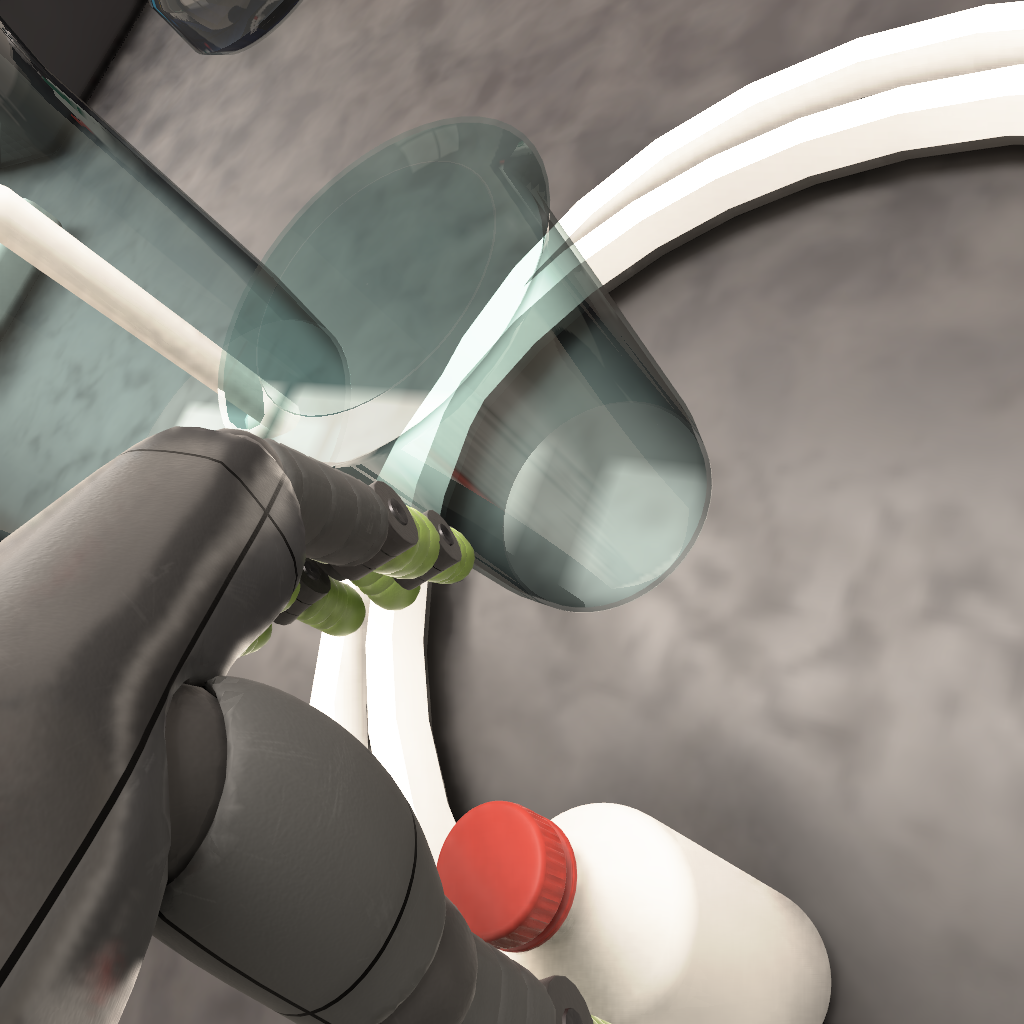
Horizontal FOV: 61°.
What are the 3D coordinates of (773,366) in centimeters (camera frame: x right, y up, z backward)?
(9.7, 5.4, -32.1)

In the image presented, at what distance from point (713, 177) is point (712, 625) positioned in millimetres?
180

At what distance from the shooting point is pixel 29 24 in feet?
2.735

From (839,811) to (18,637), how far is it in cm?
22.9

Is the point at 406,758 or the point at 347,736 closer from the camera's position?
the point at 347,736

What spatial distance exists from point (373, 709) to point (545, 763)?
2.68 inches

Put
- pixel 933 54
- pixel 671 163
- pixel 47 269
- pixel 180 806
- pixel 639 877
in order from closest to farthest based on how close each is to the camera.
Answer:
pixel 180 806, pixel 639 877, pixel 47 269, pixel 933 54, pixel 671 163

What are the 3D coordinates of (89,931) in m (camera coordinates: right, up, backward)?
(-0.035, -0.035, -0.072)

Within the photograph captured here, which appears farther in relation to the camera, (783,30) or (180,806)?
(783,30)

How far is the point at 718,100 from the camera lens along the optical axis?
39.6 centimetres

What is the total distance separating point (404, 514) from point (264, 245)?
443 mm

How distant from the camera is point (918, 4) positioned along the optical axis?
0.357 metres

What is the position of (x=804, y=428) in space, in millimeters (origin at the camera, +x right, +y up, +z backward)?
(102, 29, -304)

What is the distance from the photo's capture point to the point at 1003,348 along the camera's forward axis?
0.913ft

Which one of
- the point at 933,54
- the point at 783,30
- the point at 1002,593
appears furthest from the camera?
the point at 783,30

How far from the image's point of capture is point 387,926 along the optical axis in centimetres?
10.2

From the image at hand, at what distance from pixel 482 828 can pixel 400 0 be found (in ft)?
2.033

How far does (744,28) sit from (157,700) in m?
0.428

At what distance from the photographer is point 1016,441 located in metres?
0.264

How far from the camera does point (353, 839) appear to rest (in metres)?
0.098

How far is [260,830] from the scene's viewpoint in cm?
9.1

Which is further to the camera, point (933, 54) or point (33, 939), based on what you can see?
point (933, 54)

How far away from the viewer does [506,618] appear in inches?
13.32
